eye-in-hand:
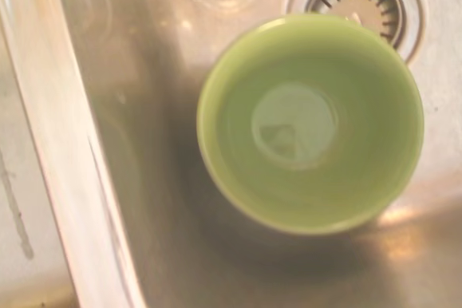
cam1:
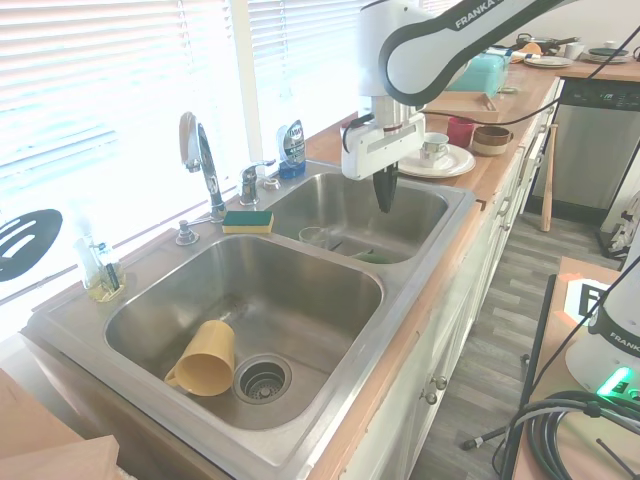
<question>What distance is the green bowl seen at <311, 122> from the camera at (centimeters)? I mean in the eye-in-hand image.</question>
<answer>around 40.7 cm</answer>
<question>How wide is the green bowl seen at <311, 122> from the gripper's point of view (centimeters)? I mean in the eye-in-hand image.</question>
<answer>around 16.0 cm</answer>
